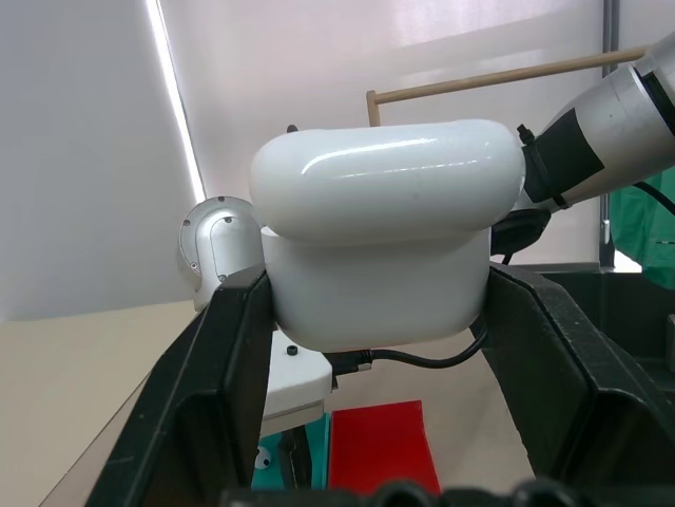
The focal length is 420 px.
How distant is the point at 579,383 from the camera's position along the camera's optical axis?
6.1cm

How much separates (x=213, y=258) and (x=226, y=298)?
202 millimetres

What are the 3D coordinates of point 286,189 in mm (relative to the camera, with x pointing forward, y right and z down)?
(73, -9, -11)

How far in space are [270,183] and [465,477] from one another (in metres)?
0.271

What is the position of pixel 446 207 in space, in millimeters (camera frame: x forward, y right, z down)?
(74, 19, -8)

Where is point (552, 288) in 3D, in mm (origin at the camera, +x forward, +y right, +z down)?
(78, 40, 7)

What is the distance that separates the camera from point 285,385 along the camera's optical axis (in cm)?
19.4

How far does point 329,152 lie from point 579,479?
0.221 ft

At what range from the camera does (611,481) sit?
6.3 centimetres

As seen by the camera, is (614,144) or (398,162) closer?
(398,162)

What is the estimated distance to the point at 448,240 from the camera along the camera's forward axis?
0.283ft

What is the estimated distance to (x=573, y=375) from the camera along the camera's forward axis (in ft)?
0.203

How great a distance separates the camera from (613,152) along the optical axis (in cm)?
24.7

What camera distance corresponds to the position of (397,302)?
0.091 metres

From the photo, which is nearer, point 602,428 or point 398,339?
point 602,428

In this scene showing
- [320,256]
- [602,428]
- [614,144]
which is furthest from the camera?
[614,144]

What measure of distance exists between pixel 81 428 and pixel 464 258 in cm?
46.1

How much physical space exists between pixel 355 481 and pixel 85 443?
0.878 feet

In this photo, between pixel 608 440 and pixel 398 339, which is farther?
pixel 398 339

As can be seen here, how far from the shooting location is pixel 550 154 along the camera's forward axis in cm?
27.2

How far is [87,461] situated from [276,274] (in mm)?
384

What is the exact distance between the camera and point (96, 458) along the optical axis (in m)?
0.361

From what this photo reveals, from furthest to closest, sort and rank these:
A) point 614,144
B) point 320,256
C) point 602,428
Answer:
point 614,144 → point 320,256 → point 602,428
